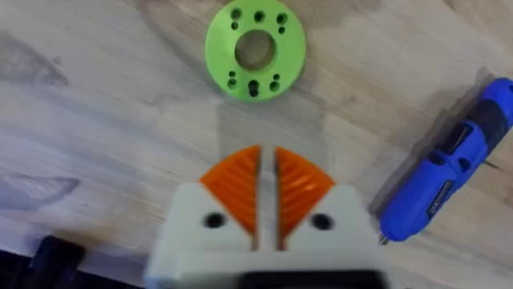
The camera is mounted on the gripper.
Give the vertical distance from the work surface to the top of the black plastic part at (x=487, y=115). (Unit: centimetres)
3.7
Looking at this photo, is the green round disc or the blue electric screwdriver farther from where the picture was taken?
blue electric screwdriver
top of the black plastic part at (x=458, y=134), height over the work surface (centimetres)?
3.1
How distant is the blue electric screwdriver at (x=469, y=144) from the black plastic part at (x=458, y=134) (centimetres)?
1.4
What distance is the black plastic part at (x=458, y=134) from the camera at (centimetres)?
30.8
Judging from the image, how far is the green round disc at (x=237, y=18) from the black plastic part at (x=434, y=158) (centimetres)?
25.5
